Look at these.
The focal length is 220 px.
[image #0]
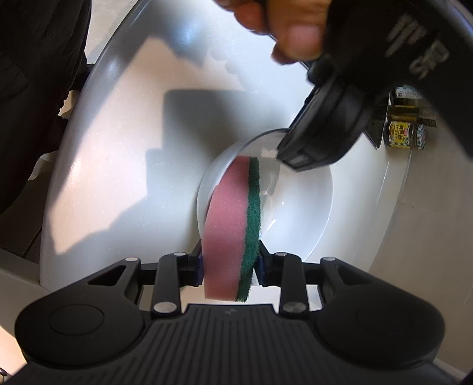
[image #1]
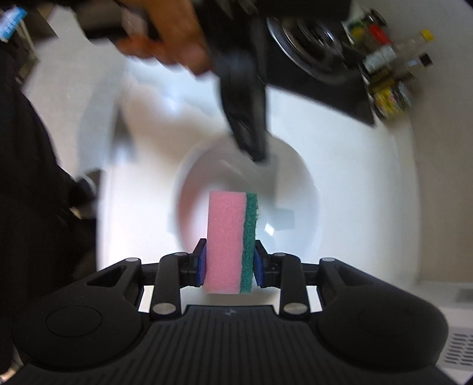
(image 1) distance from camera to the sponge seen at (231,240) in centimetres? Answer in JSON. {"answer_cm": 11.6}
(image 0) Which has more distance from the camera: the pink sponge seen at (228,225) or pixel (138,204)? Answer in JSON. {"answer": "pixel (138,204)"}
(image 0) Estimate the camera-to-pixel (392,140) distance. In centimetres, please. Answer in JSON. {"answer_cm": 40.0}
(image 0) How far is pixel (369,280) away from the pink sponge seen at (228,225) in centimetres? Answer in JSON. {"answer_cm": 7.2}
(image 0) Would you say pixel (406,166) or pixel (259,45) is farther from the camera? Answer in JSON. {"answer": "pixel (406,166)"}
